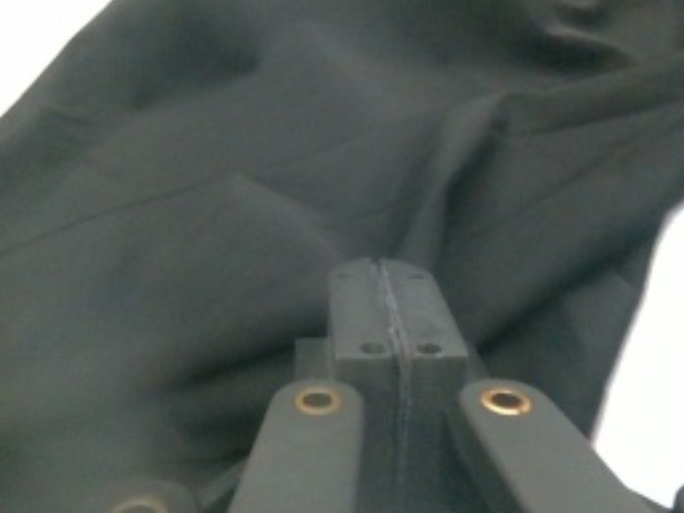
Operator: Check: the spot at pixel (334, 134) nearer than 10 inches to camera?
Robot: Yep.
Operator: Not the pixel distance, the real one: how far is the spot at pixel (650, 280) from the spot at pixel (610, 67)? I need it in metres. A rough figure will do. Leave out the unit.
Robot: 0.08
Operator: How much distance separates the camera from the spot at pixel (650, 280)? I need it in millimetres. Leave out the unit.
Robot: 156
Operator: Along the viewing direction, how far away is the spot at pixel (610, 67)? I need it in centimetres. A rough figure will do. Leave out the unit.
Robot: 20
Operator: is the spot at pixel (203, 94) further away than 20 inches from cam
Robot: Nope.
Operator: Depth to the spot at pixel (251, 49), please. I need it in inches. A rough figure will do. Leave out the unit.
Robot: 8
